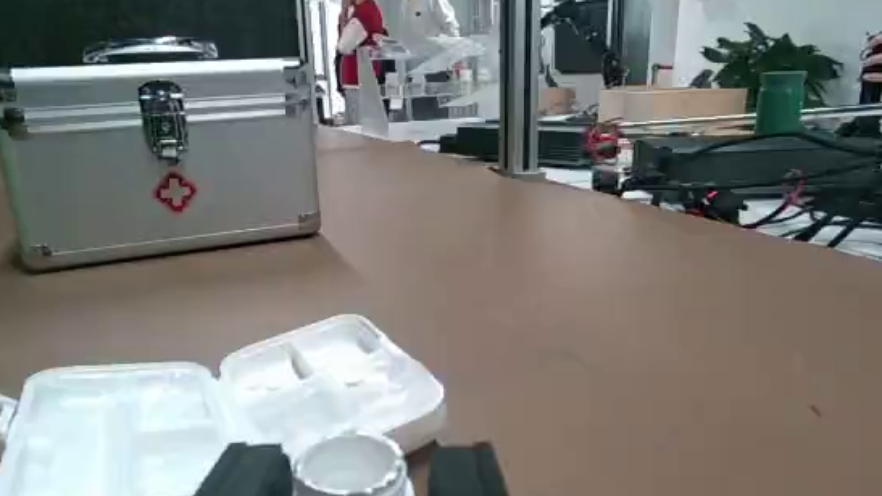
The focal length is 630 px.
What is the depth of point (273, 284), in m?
0.46
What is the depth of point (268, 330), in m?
0.37
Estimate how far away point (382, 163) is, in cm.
101.7
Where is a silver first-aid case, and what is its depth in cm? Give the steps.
Position in the image: (145, 157)
Opposite edges: (4, 172), (313, 137)
Size in the image = sqrt((313 - 4)**2 + (172 - 137)**2) = 311 px
Real size ~ 24.3 cm
Depth = focal length * real size / size in the image = 630 * 24.3 / 311 = 49.2 cm
